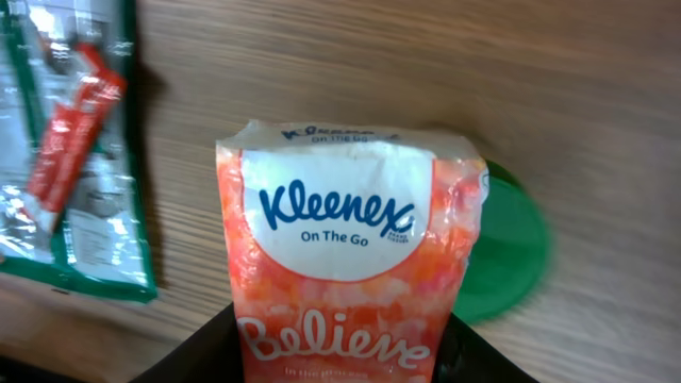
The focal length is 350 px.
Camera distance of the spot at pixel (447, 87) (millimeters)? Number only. 184
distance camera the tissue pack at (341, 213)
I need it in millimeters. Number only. 68
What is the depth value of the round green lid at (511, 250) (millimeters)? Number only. 207
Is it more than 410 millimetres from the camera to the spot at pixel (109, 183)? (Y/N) N
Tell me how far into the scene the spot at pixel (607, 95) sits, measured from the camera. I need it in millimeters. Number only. 172
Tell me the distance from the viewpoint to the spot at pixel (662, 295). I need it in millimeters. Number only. 201
